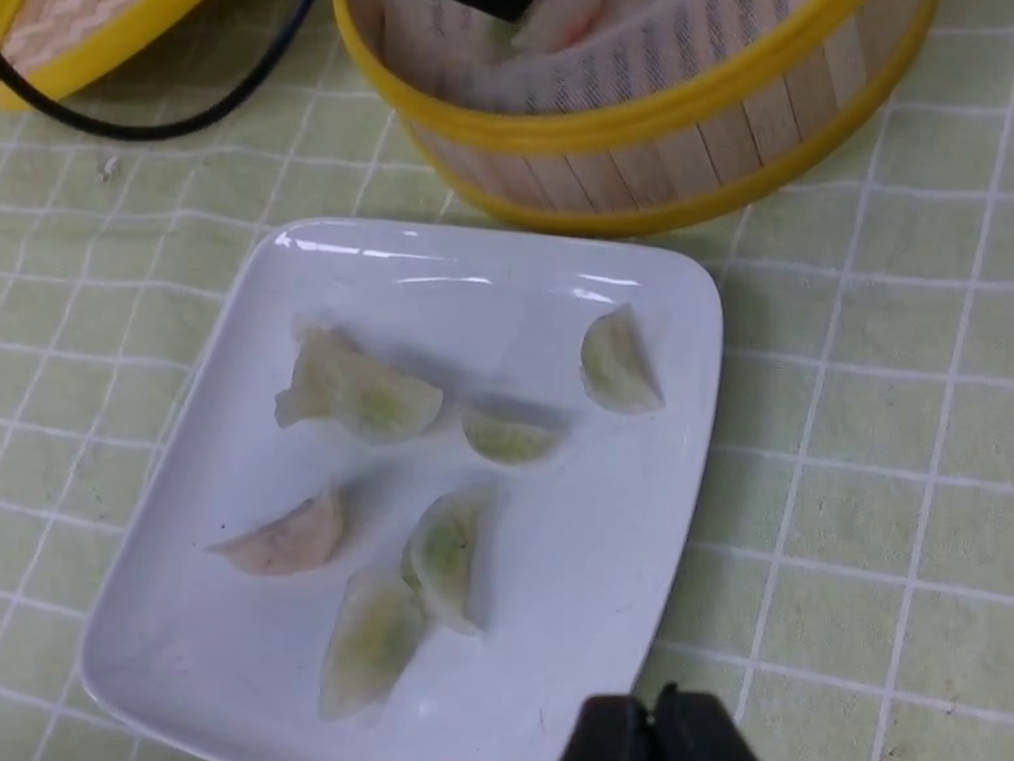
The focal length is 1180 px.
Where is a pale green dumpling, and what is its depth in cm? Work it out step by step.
Pixel: (622, 391)
Endpoints: (598, 319), (630, 414)
Span in pixels = √((630 - 598)² + (414 - 319)²) = 100 px
Actual span ≈ 4.1 cm
Distance = focal length · actual span / span in pixels = 1180 · 4.1 / 100 = 48.4 cm
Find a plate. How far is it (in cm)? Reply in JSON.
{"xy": [472, 302], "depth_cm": 50.6}
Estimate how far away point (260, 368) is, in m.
0.53
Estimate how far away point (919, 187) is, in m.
0.46
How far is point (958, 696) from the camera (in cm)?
38.1
